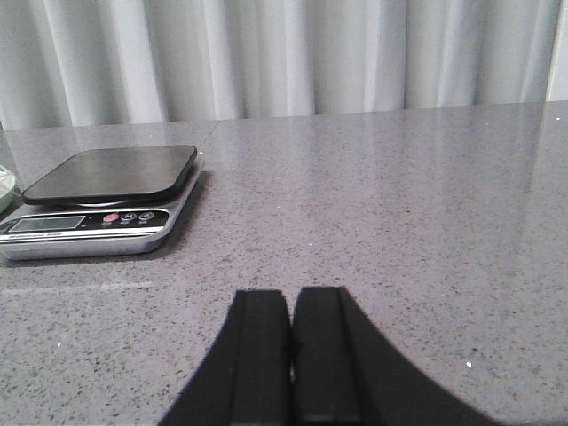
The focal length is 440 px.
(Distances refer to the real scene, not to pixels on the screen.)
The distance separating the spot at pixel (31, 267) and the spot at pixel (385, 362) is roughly 336mm.
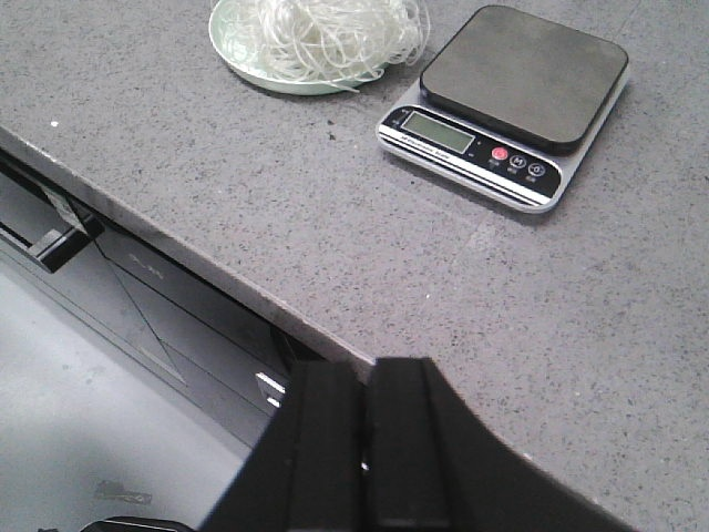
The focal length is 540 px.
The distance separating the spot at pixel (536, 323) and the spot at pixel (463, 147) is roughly 142mm.
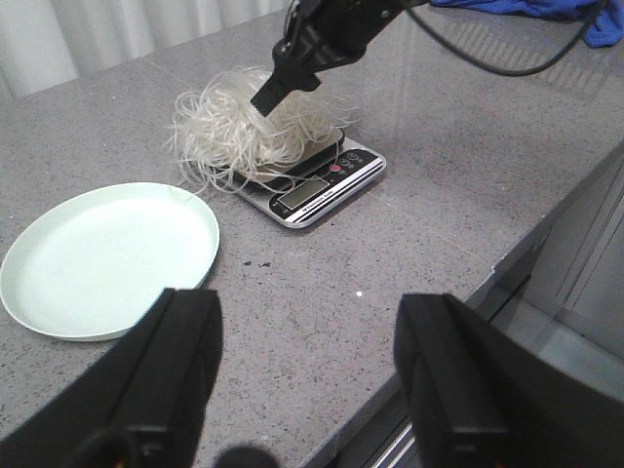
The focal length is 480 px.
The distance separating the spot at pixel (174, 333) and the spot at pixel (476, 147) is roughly 532mm.
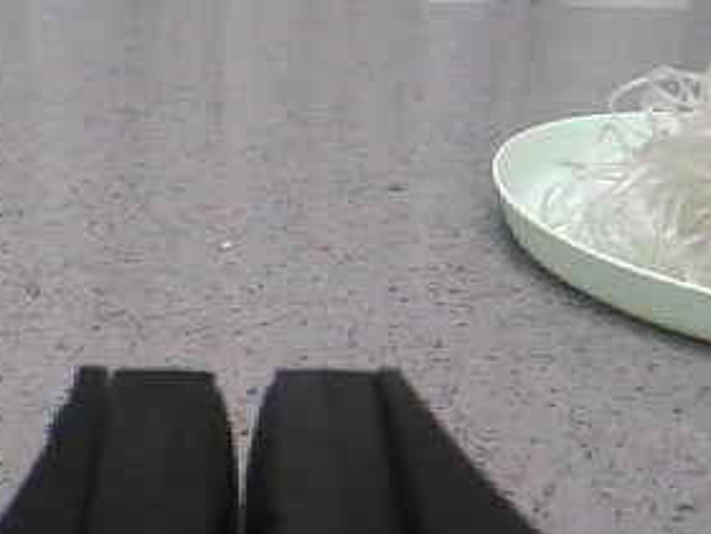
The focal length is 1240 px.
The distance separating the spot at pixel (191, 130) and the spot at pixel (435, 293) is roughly 173mm.
